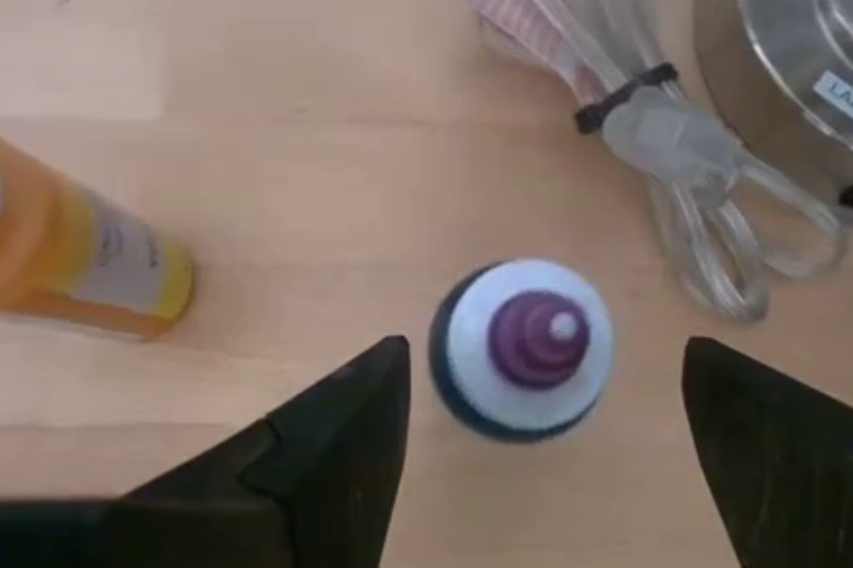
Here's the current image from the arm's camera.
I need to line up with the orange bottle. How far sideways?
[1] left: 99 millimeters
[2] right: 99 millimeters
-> 1
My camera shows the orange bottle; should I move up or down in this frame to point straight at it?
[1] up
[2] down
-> 1
